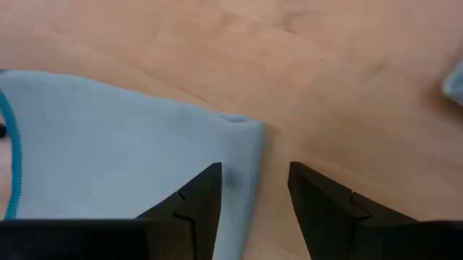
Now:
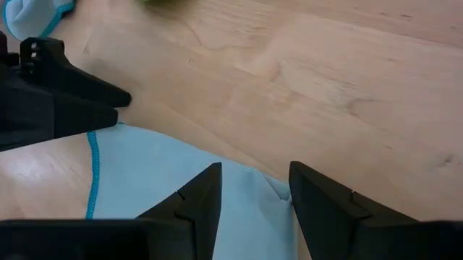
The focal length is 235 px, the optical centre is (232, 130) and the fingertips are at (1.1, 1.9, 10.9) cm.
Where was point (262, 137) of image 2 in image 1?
[196, 69]
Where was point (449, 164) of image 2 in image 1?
[382, 71]
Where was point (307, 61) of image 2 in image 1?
out of view
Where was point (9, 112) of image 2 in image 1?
out of view
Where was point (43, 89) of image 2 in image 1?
out of view
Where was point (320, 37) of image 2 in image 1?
out of view
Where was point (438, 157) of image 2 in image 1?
[370, 66]
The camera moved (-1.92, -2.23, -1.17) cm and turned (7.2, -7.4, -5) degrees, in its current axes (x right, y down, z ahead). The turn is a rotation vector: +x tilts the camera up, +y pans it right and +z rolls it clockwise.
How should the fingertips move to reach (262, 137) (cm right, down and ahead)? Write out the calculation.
In image 1: (196, 69)
Lens distortion: small
With the camera's turn undone = (196, 69) rotated by (-7.2, 7.4, 5) degrees = (231, 99)
Parallax in y = 99 - 137 = -38 px
Pixels from centre = 99 - 130 = -31 px
Depth = (focal length * move down - pixels from centre * move ahead) / parallax = (235 * (-2.23) - (-31) * (-1.17)) / (-38) = (-524.05 - 36.27) / (-38) = -560.32 / (-38) = 14.7 cm
Right of the camera = (x - centre x) * depth / focal length = (262 - 232) * 14.7 / 235 = 1.9 cm
Down from the camera = (y - centre y) * depth / focal length = (137 - 130) * 14.7 / 235 = 0.4 cm
Offset = (right, down, depth) - fingertips = (1.9, 0.4, 14.7) - (1.1, 1.9, 10.9) = (0.8, -1.5, 3.8) cm
If I closed now, would that point be between the fingertips? no
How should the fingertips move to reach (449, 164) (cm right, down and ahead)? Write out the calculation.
In image 1: (382, 71)
Lens distortion: small
With the camera's turn undone = (382, 71) rotated by (-7.2, 7.4, 5) degrees = (429, 113)
Parallax in y = 113 - 164 = -51 px
Pixels from centre = 113 - 130 = -17 px
Depth = (focal length * move down - pixels from centre * move ahead) / parallax = (235 * (-2.23) - (-17) * (-1.17)) / (-51) = (-524.05 - 19.89) / (-51) = -543.94 / (-51) = 10.7 cm
Right of the camera = (x - centre x) * depth / focal length = (449 - 232) * 10.7 / 235 = 9.9 cm
Down from the camera = (y - centre y) * depth / focal length = (164 - 130) * 10.7 / 235 = 1.5 cm
Offset = (right, down, depth) - fingertips = (9.9, 1.5, 10.7) - (1.1, 1.9, 10.9) = (8.8, -0.4, -0.2) cm
If I closed now, would that point be between the fingertips? no
